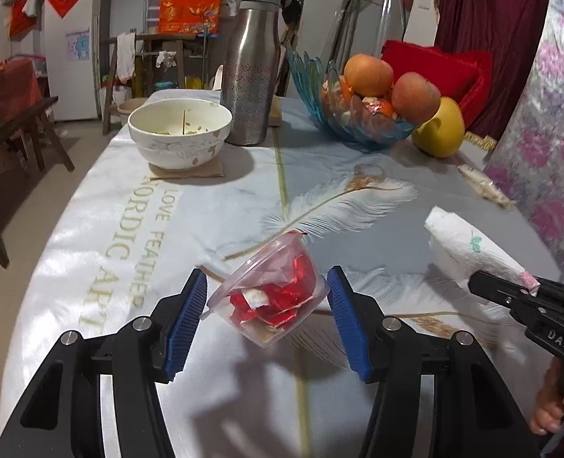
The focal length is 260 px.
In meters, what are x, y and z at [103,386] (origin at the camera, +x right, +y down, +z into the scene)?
(-0.102, 0.097, 0.106)

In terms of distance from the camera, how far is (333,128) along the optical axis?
1.296 feet

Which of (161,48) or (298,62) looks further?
(161,48)

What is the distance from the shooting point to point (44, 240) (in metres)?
0.86

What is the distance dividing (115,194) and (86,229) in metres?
0.05

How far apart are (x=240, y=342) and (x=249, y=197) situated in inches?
5.87

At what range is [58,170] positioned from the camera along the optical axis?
119.6 centimetres

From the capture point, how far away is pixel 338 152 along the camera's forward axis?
0.38 metres

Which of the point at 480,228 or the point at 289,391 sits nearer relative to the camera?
the point at 289,391

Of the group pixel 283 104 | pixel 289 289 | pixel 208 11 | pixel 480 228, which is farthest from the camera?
pixel 208 11

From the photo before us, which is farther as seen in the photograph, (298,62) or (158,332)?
(298,62)

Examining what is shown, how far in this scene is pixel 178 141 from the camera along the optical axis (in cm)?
21.8

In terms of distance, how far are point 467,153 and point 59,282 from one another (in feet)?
3.46

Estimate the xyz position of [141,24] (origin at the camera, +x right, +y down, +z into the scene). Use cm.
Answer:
(-112.7, -163.4, 138.8)

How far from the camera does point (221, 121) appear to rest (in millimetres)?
280

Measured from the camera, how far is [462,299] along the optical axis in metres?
0.21

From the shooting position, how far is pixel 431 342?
0.07 metres

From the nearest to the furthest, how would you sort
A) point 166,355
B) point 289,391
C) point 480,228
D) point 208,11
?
point 166,355
point 289,391
point 480,228
point 208,11

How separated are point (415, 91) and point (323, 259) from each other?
29.5 centimetres

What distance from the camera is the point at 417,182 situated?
0.37 meters

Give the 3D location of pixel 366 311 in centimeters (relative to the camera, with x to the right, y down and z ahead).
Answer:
(2.9, 2.9, 8.4)

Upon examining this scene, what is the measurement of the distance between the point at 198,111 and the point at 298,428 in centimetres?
33.8

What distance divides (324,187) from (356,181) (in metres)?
0.05
